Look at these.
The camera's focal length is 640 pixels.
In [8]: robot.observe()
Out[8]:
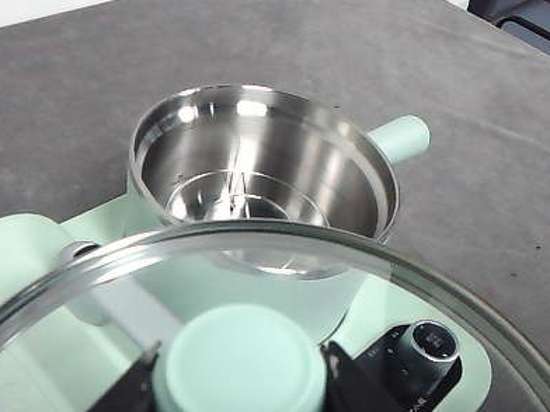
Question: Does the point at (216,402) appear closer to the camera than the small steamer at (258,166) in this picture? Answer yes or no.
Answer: yes

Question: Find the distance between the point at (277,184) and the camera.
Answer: I'd estimate 16.8 inches.

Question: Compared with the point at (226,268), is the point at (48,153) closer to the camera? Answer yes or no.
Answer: no

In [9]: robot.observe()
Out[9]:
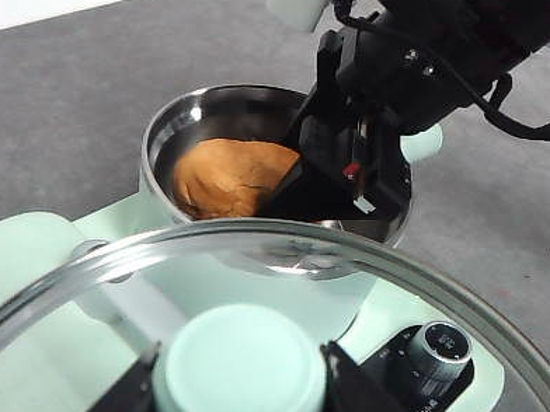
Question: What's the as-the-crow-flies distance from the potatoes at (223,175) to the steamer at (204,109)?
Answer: About 2.2 inches apart.

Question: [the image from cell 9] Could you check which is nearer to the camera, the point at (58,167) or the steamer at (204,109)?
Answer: the steamer at (204,109)

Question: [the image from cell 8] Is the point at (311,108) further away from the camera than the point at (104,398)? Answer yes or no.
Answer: yes

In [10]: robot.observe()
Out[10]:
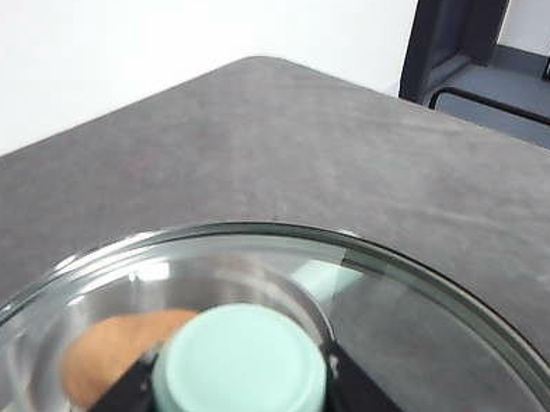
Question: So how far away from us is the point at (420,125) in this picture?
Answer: About 33.4 inches.

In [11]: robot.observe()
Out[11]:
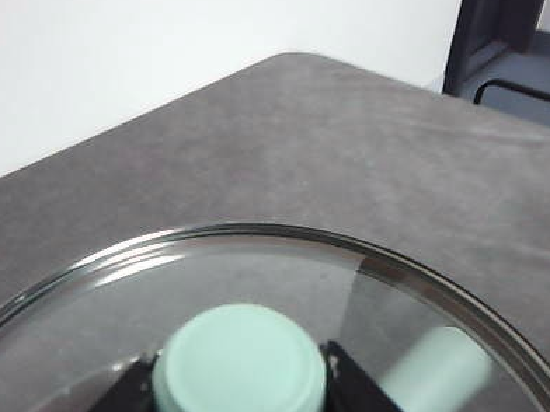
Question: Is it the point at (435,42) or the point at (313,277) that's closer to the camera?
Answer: The point at (313,277) is nearer the lens.

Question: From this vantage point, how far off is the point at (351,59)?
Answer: Somewhere near 40.6 inches.

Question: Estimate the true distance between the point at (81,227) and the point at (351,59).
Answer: About 25.2 inches.

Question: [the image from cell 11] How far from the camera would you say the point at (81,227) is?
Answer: It's 20.3 inches away.

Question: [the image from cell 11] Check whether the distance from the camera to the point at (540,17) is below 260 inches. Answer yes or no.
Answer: yes

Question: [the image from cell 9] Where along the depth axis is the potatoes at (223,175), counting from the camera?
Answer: It's about 14.0 inches away.

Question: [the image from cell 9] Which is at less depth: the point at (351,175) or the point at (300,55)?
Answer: The point at (351,175) is the nearer one.

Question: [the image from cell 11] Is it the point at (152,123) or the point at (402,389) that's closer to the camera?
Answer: The point at (402,389) is nearer the lens.

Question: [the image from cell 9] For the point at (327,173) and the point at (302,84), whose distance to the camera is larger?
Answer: The point at (302,84) is farther.

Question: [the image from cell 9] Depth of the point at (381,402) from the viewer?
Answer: 3.7 inches.

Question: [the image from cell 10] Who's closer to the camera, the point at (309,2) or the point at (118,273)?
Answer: Closer: the point at (118,273)

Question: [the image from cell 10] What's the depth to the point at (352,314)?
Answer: About 7.2 inches from the camera.

